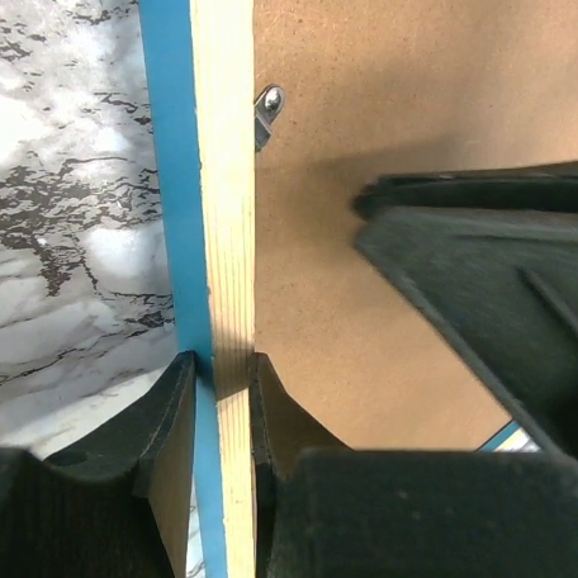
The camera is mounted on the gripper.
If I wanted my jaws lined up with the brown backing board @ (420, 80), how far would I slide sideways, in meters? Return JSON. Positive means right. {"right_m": 0.060}
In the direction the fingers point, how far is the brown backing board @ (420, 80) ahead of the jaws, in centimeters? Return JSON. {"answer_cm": 6.7}
